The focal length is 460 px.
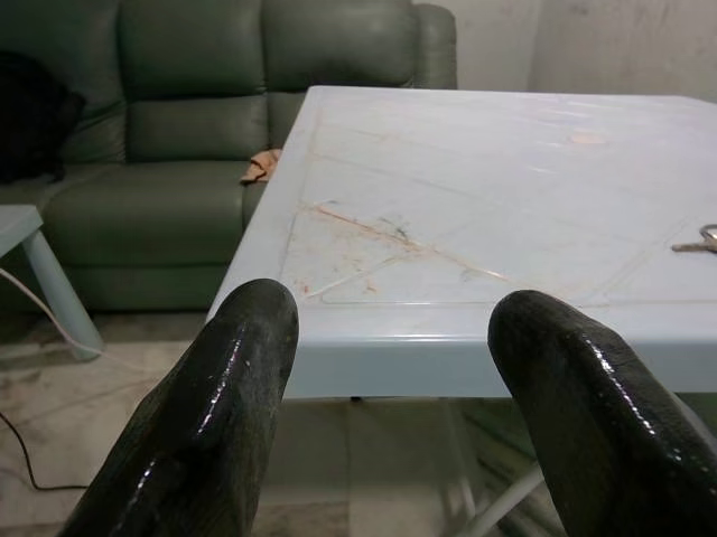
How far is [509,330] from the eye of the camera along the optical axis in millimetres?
95

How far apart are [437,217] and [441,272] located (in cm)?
8.9

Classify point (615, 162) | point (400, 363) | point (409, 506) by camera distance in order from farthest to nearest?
point (409, 506) > point (615, 162) > point (400, 363)

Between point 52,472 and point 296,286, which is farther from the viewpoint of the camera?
point 52,472

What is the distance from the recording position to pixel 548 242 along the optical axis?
1.119 ft

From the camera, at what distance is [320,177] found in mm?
457

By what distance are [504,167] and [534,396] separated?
1.479ft

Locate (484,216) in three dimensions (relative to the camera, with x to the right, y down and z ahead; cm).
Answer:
(10.0, -4.0, 38.1)

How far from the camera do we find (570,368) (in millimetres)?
71

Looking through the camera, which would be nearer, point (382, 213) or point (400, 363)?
point (400, 363)

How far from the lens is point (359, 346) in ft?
0.792

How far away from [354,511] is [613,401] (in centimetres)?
97.7

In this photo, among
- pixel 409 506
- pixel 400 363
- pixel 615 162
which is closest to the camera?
pixel 400 363

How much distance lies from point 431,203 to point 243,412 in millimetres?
355

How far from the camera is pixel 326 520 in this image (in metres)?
0.897

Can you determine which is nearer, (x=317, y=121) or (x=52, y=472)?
(x=317, y=121)

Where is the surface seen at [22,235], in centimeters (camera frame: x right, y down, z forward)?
(-79.8, -6.9, 107.0)

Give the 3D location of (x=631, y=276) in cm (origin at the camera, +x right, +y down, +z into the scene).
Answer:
(17.4, 0.8, 29.8)

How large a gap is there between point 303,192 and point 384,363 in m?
0.218

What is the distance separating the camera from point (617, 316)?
0.853ft

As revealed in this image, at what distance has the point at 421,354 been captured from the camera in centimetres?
24.5

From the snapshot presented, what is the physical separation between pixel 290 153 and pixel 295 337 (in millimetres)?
455

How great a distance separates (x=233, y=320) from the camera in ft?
0.256
